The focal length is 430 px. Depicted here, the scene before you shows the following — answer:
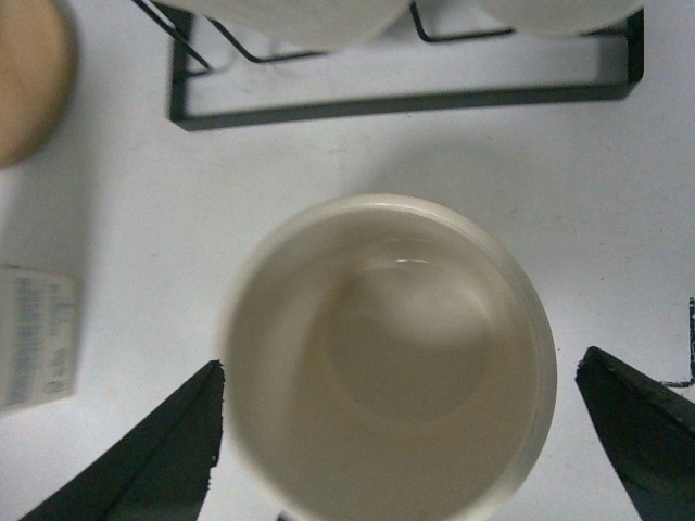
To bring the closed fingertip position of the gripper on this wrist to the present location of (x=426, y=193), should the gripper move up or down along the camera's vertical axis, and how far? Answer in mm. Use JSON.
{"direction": "up", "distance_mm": 57}

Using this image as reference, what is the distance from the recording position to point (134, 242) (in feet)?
0.805

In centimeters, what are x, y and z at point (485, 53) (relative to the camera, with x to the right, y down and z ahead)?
(6.4, -9.8, 19.8)

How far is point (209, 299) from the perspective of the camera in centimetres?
22.9

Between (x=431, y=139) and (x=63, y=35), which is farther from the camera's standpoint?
(x=63, y=35)

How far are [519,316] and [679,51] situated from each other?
162 mm

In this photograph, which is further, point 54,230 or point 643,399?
point 54,230

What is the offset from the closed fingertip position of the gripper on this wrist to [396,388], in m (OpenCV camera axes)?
(0.014, 0.032, 0.092)

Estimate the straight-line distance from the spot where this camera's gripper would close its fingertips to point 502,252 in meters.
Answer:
0.043

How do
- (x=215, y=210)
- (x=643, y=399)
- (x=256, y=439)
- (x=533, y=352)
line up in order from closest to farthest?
(x=643, y=399) < (x=533, y=352) < (x=256, y=439) < (x=215, y=210)

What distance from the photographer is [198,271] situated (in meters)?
0.232

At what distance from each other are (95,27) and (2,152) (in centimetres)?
9.6

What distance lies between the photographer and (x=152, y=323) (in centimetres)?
23.8

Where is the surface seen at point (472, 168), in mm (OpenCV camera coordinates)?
(58, -45, 201)

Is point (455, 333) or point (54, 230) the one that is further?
point (54, 230)

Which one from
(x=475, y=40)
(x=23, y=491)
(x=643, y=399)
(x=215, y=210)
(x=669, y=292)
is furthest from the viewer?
(x=23, y=491)

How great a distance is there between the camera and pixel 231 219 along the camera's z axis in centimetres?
22.9

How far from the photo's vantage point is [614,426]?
0.289 ft

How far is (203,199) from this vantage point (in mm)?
235

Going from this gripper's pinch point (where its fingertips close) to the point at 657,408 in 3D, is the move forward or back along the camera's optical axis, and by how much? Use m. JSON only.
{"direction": "back", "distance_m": 0.023}

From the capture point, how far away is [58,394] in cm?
23.7

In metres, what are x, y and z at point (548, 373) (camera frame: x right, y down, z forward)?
(0.049, 0.026, 0.105)

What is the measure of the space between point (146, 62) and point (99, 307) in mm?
148

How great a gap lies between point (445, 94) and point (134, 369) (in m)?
0.218

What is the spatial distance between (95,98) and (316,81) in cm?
14.7

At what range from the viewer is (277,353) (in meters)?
0.145

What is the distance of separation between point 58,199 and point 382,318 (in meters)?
0.215
